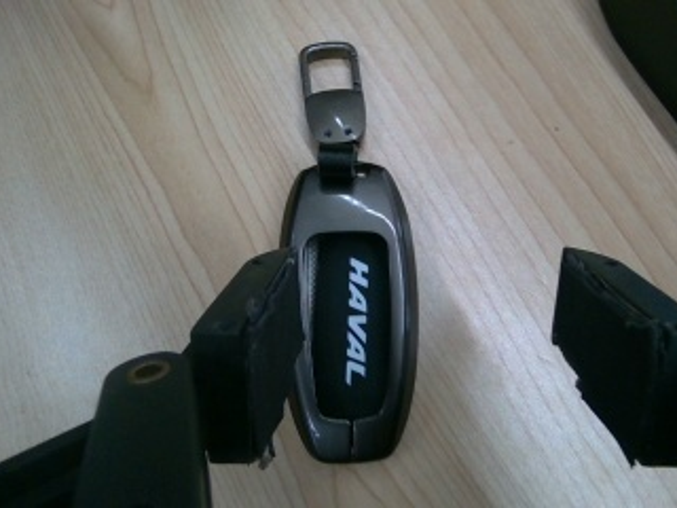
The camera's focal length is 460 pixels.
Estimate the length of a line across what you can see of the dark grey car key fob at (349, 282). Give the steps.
True size: about 14.1 cm
Opposite edges: (337, 42), (359, 461)
Apparent size = sqrt((359 - 337)^2 + (461 - 42)^2) = 420 px
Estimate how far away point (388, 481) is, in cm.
14.0
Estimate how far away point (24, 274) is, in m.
0.148
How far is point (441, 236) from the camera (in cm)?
15.7
